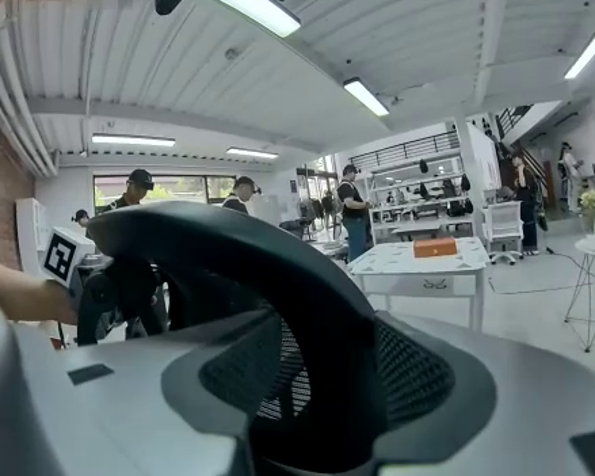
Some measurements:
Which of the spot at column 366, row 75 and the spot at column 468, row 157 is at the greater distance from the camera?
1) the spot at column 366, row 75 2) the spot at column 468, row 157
2)
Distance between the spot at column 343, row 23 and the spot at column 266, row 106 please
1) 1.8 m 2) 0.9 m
1)
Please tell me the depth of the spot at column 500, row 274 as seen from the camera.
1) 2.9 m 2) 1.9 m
2)
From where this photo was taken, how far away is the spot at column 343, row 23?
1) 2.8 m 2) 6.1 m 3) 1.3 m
3)
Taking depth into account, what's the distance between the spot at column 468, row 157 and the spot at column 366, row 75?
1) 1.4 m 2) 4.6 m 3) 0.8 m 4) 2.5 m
4)
